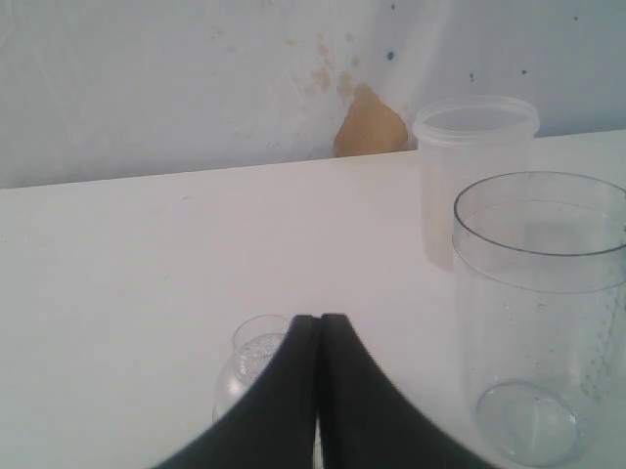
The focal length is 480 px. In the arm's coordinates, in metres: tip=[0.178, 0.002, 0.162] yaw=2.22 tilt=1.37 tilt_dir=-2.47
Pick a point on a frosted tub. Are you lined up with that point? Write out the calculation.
Frosted tub: pixel (474, 166)
Spot straight below the gripper: below the picture
Error right in the picture ≈ 0.119 m
Error up in the picture ≈ 0.260 m
Picture right, in the arm's axes = (cos(yaw), sin(yaw)) = (cos(2.22), sin(2.22)) = (-0.605, 0.797)
Picture up, in the arm's axes = (-sin(yaw), cos(yaw)) = (-0.797, -0.605)
Move = error right × picture right + error up × picture up = 0.119 × (-0.605, 0.797) + 0.260 × (-0.797, -0.605) = (-0.279, -0.062) m
Goal = tip + move = (0.178, 0.002) + (-0.279, -0.062) = (-0.101, -0.060) m
Length of the move = √((-0.279)² + (-0.062)²) = 0.286 m
Lined up (within 0.02 m)? 0.286 ≥ 0.02, so no
